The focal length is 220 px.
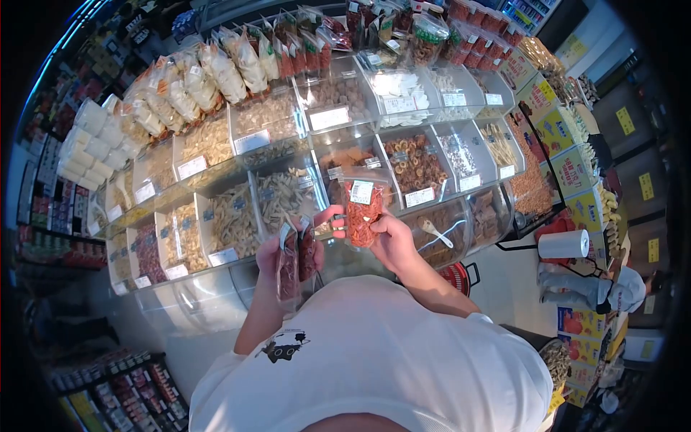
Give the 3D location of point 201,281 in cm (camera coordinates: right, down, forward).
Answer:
(-62.6, 26.8, 79.6)

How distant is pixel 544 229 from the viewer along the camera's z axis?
156.3 centimetres

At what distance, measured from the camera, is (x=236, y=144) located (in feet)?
1.587

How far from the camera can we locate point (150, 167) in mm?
535

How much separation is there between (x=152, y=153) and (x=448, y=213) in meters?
1.197

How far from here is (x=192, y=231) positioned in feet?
1.957

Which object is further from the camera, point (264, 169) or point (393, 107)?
point (264, 169)

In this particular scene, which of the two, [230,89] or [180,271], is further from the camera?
[180,271]

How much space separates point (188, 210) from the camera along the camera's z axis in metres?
0.605

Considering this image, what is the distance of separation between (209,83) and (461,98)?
72.0cm

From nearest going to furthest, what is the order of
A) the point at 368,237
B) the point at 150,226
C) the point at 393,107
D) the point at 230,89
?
1. the point at 368,237
2. the point at 230,89
3. the point at 393,107
4. the point at 150,226

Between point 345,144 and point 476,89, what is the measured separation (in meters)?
0.511

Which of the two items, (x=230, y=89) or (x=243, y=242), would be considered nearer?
(x=230, y=89)

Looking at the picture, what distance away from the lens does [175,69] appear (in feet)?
1.198

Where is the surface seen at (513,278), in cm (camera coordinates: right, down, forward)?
(152.8, 52.6, 151.6)

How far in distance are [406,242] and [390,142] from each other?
44.5 centimetres

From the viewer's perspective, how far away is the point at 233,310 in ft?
2.617

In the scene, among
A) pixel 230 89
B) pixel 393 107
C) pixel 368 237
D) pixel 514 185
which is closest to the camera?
pixel 368 237

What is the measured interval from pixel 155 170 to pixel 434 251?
45.30 inches

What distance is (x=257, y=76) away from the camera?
416 mm

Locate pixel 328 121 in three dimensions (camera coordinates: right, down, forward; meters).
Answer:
(-0.039, -0.245, 0.512)

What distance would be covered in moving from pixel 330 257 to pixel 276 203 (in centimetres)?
42.6

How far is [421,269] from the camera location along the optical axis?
35.4cm
